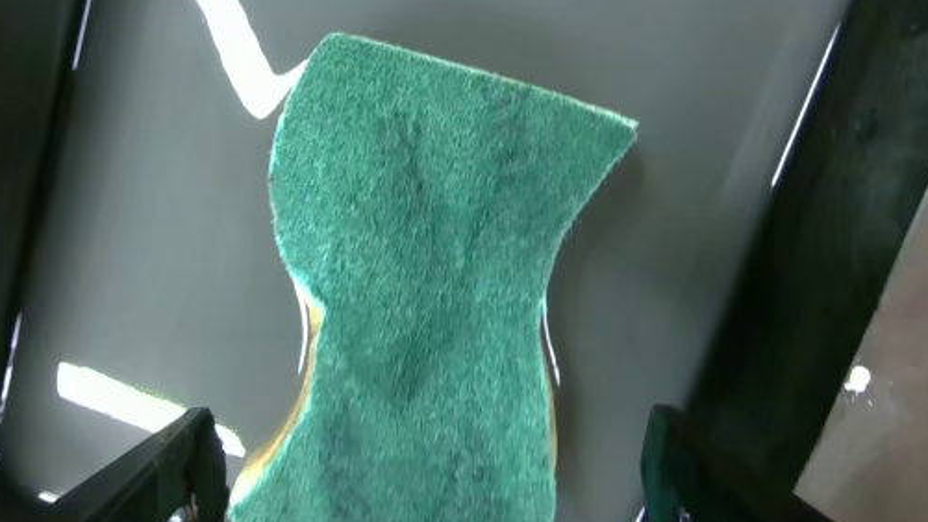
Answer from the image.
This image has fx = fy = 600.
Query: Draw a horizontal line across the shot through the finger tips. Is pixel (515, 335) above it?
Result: yes
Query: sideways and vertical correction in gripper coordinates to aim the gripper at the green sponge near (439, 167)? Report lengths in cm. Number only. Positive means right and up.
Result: 0.2, 3.0
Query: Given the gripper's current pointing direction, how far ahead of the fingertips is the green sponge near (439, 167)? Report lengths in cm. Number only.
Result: 4.2
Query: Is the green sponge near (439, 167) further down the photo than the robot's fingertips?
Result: no
